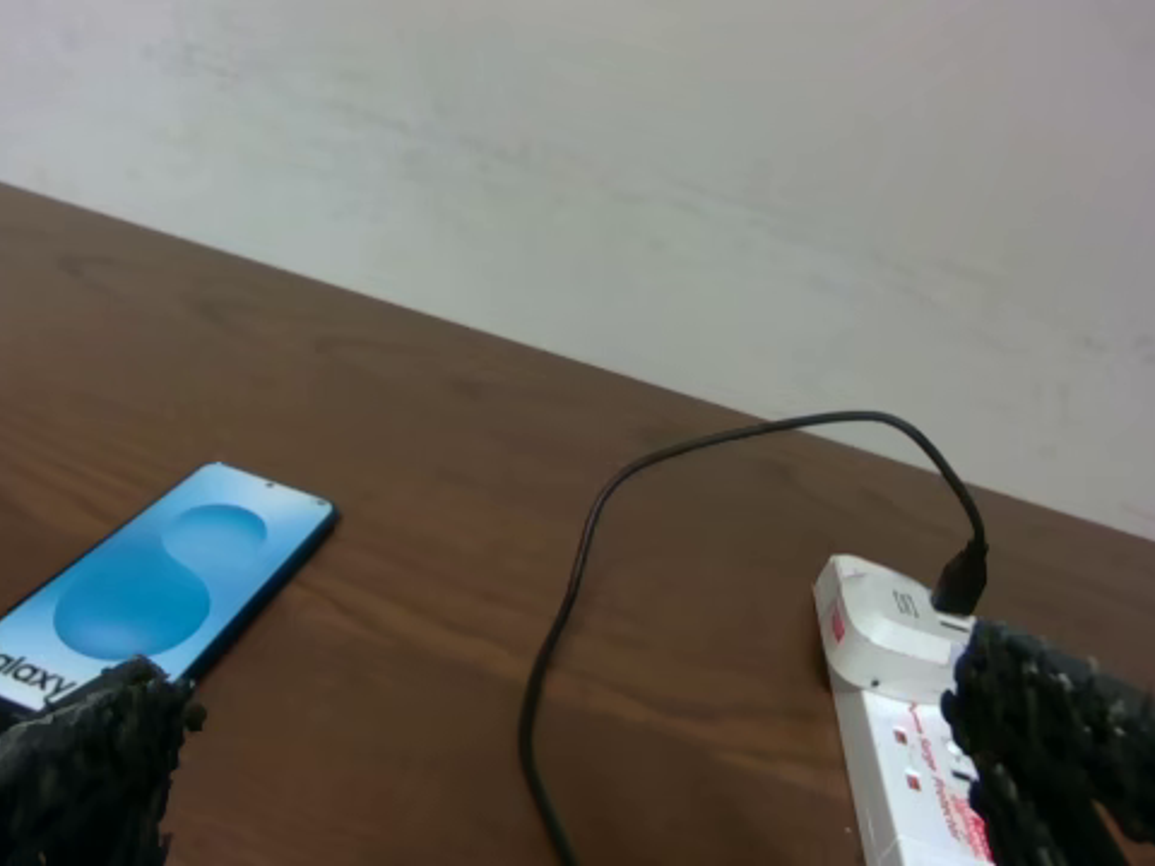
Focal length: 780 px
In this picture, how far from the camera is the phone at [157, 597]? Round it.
0.31 m
